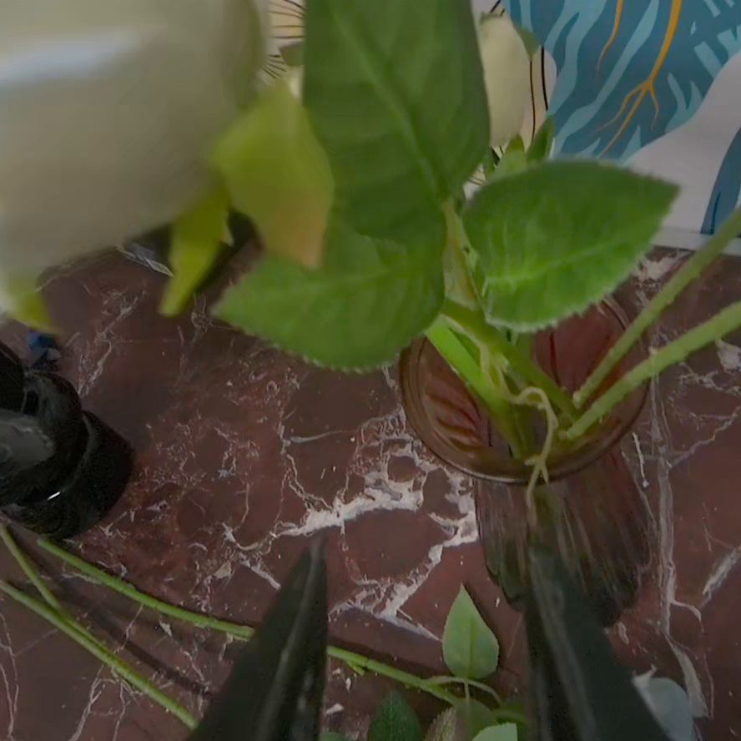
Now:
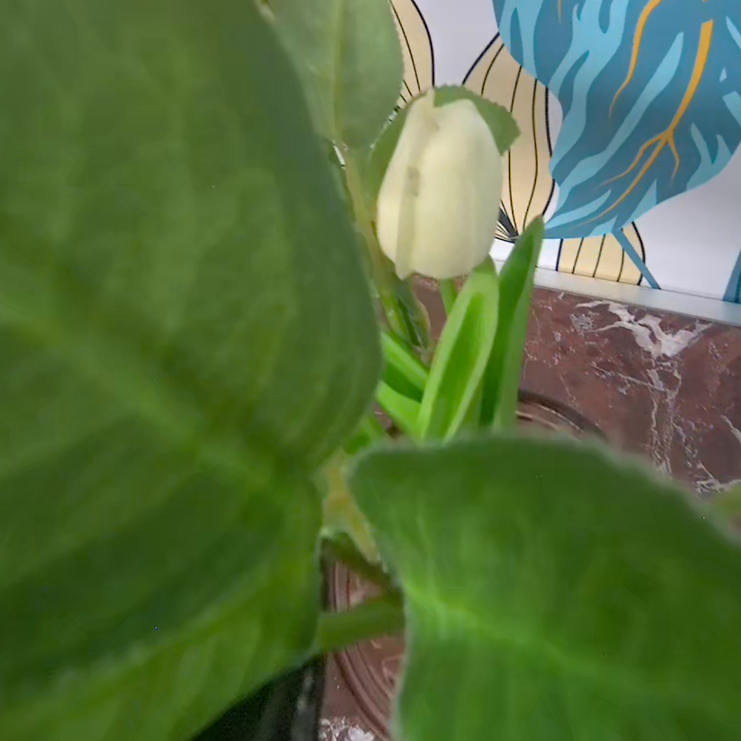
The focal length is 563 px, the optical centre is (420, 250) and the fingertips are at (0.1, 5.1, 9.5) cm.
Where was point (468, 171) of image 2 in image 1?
[511, 63]
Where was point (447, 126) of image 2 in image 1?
[494, 33]
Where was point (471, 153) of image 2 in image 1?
[512, 50]
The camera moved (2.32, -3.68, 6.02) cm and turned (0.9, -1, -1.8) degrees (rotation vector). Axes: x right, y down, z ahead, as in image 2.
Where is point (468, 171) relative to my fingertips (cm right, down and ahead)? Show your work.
Match in image 1: (511, 63)
Lens distortion: small, but non-square pixels can throw off triangulation
Depth: about 12.8 cm
Right of the camera = (x - centre x) * depth / focal length = (468 - 420) * 12.8 / 563 = 1.1 cm
Down from the camera = (y - centre y) * depth / focal length = (171 - 250) * 12.8 / 563 = -1.8 cm
From the fingertips = (right, down, depth) - fingertips = (1.1, -1.8, 12.8) - (0.1, 5.1, 9.5) = (1.0, -6.9, 3.3) cm
Would the fingertips close on that exact spot? no
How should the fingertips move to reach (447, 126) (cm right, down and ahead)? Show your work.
Match in image 1: (494, 33)
Lens distortion: small, but non-square pixels can throw off triangulation
Depth: about 12.7 cm
Right of the camera: about 0.6 cm
Down from the camera: about -2.6 cm
From the fingertips = (right, down, depth) - fingertips = (0.6, -2.6, 12.7) - (0.1, 5.1, 9.5) = (0.5, -7.7, 3.2) cm
Would the fingertips close on that exact spot? no
